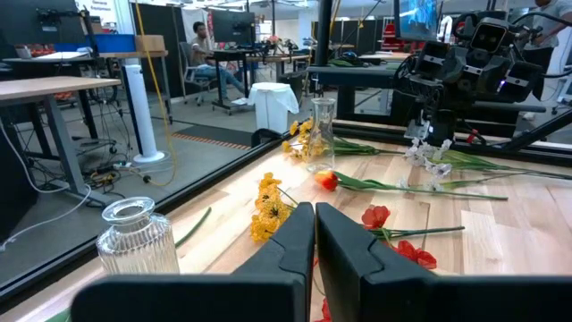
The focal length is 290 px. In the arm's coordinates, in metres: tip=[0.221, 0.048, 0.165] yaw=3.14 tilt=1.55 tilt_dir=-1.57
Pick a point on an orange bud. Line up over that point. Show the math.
Orange bud: pixel (324, 177)
Spot straight below the gripper: below the picture
Gap right in the picture ≈ 0.053 m
Gap up in the picture ≈ 0.364 m
Picture right, in the arm's axes = (cos(yaw), sin(yaw)) = (cos(3.14), sin(3.14)) = (-1.000, 0.002)
Picture up, in the arm's axes = (-sin(yaw), cos(yaw)) = (-0.002, -1.000)
Move = gap right × picture right + gap up × picture up = 0.053 × (-1.000, 0.002) + 0.364 × (-0.002, -1.000) = (-0.054, -0.364) m
Target = tip + move = (0.221, 0.048) + (-0.054, -0.364) = (0.167, -0.316) m
Distance to move = √((-0.054)² + (-0.364)²) = 0.368 m
Lined up to begin with (within 0.02 m)? 0.368 ≥ 0.02, so no
